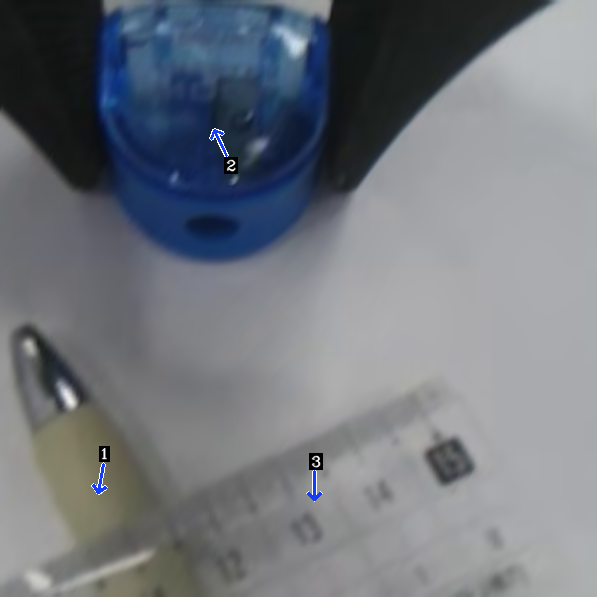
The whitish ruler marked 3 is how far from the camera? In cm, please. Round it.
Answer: 9 cm
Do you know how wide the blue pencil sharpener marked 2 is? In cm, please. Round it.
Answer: 3 cm
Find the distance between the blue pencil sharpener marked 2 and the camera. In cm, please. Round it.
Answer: 10 cm
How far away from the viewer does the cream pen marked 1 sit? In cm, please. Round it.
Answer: 9 cm
